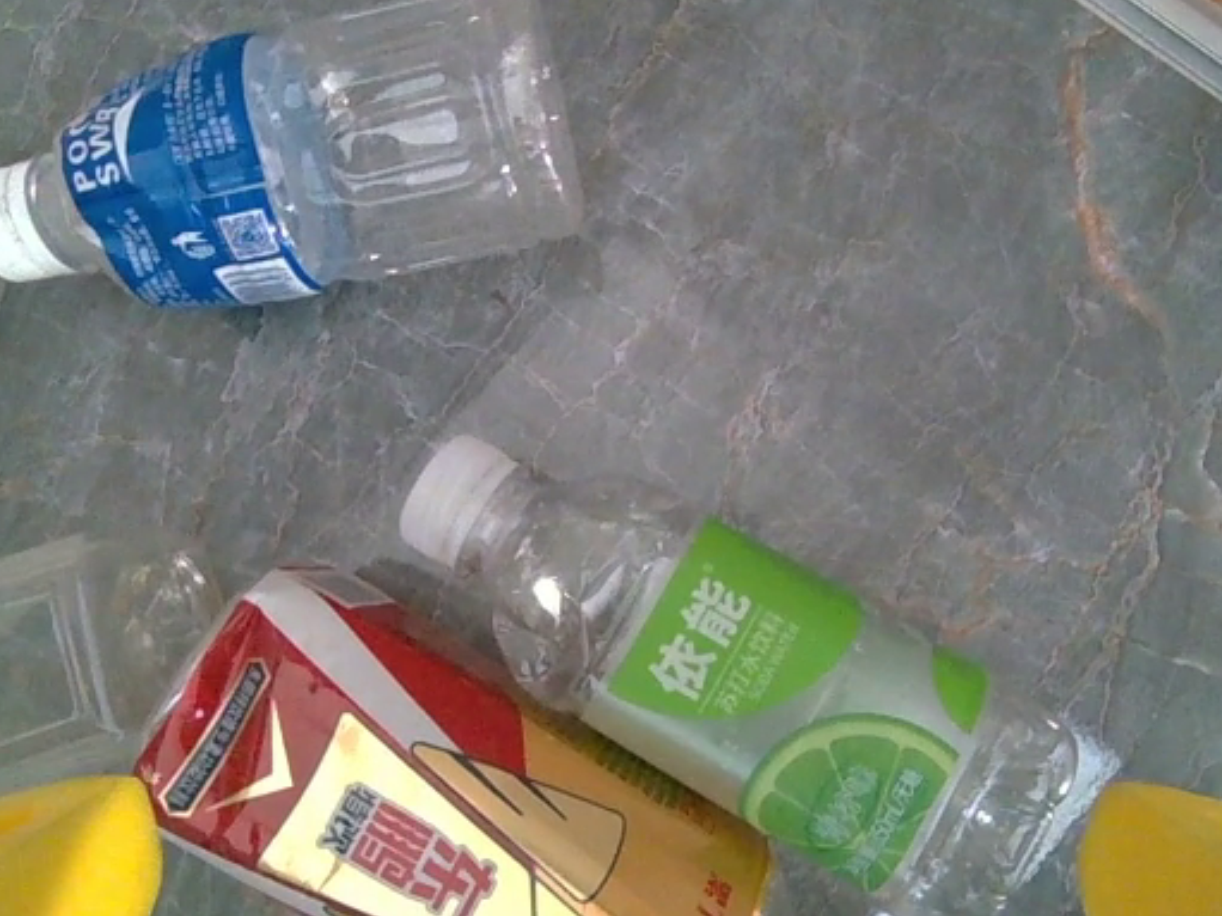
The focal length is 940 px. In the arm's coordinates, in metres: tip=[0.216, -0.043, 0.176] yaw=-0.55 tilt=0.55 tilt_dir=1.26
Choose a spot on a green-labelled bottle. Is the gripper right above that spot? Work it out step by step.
Green-labelled bottle: pixel (764, 709)
Where the gripper would land: (693, 677)
Gap right in the picture ≈ 0.015 m
Gap up in the picture ≈ -0.007 m
Picture right, in the arm's axes = (cos(yaw), sin(yaw)) = (cos(-0.55), sin(-0.55)) = (0.853, -0.523)
Picture up, in the arm's axes = (-sin(yaw), cos(yaw)) = (0.523, 0.853)
Move = gap right × picture right + gap up × picture up = 0.015 × (0.853, -0.523) + (-0.007) × (0.523, 0.853) = (0.009, -0.014) m
Goal = tip + move = (0.216, -0.043) + (0.009, -0.014) = (0.225, -0.057) m
Length of the move = √(0.009² + (-0.014)²) = 0.017 m
Lined up (within 0.02 m)? 0.017 < 0.02, so yes
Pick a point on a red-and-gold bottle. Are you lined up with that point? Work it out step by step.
Red-and-gold bottle: pixel (465, 866)
Where the gripper would land: (693, 677)
Gap right in the picture ≈ -0.047 m
Gap up in the picture ≈ -0.040 m
Picture right, in the arm's axes = (cos(yaw), sin(yaw)) = (cos(-0.55), sin(-0.55)) = (0.853, -0.523)
Picture up, in the arm's axes = (-sin(yaw), cos(yaw)) = (0.523, 0.853)
Move = gap right × picture right + gap up × picture up = -0.047 × (0.853, -0.523) + (-0.040) × (0.523, 0.853) = (-0.061, -0.010) m
Goal = tip + move = (0.216, -0.043) + (-0.061, -0.010) = (0.155, -0.053) m
Length of the move = √((-0.061)² + (-0.010)²) = 0.062 m
Lined up (within 0.02 m)? 0.062 ≥ 0.02, so no
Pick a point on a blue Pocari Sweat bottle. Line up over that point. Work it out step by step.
Blue Pocari Sweat bottle: pixel (273, 156)
Where the gripper would land: (693, 677)
Gap right in the picture ≈ -0.100 m
Gap up in the picture ≈ 0.121 m
Picture right, in the arm's axes = (cos(yaw), sin(yaw)) = (cos(-0.55), sin(-0.55)) = (0.853, -0.523)
Picture up, in the arm's axes = (-sin(yaw), cos(yaw)) = (0.523, 0.853)
Move = gap right × picture right + gap up × picture up = -0.100 × (0.853, -0.523) + 0.121 × (0.523, 0.853) = (-0.022, 0.156) m
Goal = tip + move = (0.216, -0.043) + (-0.022, 0.156) = (0.194, 0.113) m
Length of the move = √((-0.022)² + 0.156²) = 0.158 m
Lined up already (within 0.02 m)? 0.158 ≥ 0.02, so no
